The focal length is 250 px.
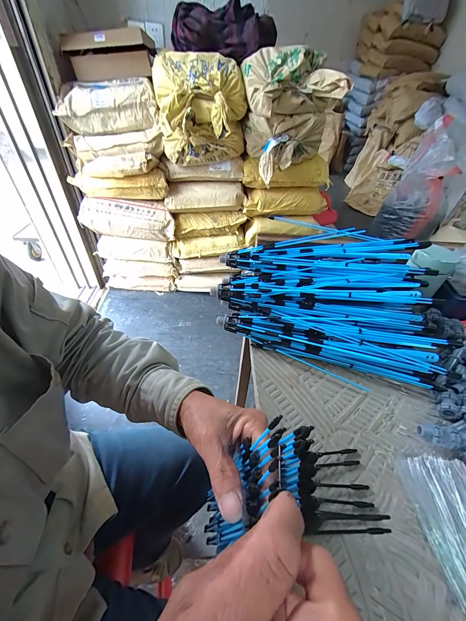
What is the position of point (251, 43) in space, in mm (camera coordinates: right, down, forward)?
(68, -1008, 957)

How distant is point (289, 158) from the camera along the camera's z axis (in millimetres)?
1102

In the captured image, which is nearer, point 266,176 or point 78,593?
point 78,593

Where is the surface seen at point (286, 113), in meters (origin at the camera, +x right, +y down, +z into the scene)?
(0.220, -0.810, 1.043)

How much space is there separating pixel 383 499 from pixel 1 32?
1.547 meters

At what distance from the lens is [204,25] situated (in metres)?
0.950

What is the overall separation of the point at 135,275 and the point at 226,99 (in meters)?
0.967

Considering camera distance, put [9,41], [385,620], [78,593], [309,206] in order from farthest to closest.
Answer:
1. [309,206]
2. [9,41]
3. [78,593]
4. [385,620]

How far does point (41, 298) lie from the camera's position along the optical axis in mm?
255

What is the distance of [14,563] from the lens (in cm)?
18.4

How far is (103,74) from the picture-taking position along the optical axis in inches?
42.66

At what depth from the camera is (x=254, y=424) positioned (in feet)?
0.710

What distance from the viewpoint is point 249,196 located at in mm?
1294

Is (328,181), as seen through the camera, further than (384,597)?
Yes

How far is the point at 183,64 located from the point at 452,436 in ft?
4.361

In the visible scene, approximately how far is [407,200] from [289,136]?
126.5 centimetres

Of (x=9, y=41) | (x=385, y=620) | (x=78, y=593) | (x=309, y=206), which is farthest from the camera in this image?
(x=309, y=206)

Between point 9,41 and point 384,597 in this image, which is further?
point 9,41

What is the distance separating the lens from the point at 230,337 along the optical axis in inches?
52.99

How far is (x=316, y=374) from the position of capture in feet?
1.186

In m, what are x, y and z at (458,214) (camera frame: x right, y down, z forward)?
(1.592, -0.677, 1.794)

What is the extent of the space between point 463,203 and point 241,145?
166.0cm

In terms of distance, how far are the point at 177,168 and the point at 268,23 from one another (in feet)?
2.019
